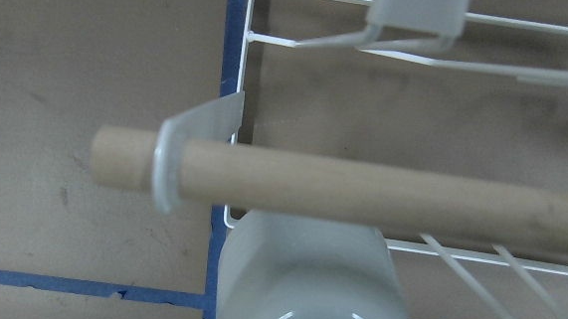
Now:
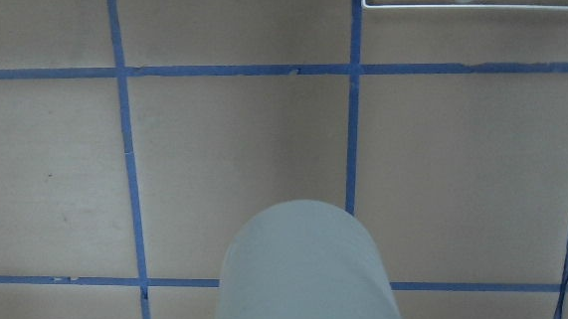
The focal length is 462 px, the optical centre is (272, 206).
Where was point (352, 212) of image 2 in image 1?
out of view
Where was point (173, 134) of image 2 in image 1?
out of view
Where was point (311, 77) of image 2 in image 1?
[143, 304]
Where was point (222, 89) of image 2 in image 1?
[2, 303]
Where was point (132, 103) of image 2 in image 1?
out of view
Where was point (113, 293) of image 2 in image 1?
out of view
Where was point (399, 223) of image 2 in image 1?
out of view
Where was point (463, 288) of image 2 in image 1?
out of view
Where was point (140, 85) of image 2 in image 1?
out of view
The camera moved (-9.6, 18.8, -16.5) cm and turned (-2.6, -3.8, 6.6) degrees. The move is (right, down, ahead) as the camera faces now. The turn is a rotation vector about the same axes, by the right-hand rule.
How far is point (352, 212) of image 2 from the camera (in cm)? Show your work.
In image 1: out of view, so can't triangulate
Depth: about 51.3 cm
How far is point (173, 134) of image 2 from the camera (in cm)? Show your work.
In image 1: out of view, so can't triangulate
Depth: about 49.6 cm
